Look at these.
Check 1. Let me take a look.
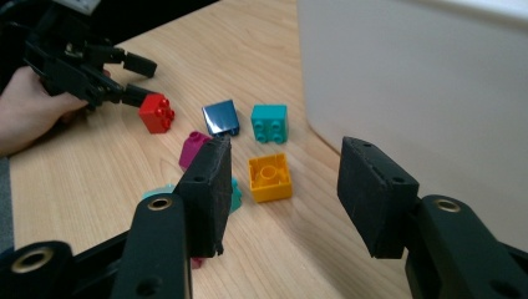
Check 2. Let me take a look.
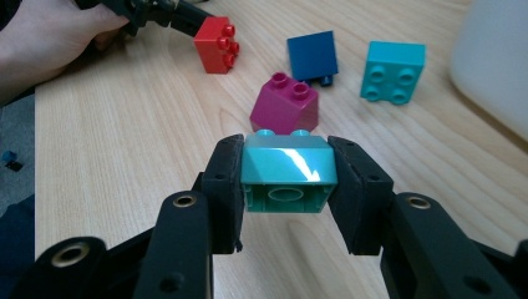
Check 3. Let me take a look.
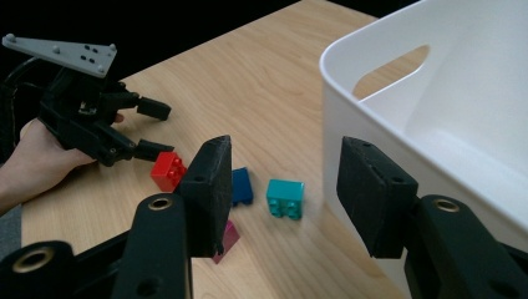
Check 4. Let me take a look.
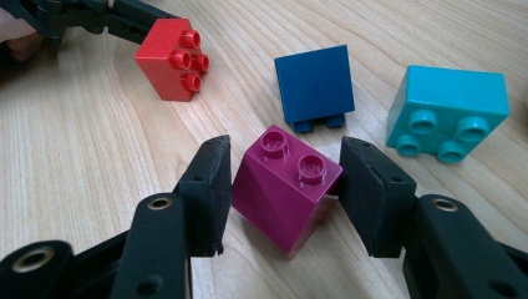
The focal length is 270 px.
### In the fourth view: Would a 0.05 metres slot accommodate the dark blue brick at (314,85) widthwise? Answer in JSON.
{"estimate": true}

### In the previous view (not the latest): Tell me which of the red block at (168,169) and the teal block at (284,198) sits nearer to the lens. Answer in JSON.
{"estimate": "teal block"}

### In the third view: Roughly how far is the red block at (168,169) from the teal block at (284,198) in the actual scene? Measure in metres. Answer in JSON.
{"estimate_m": 0.124}

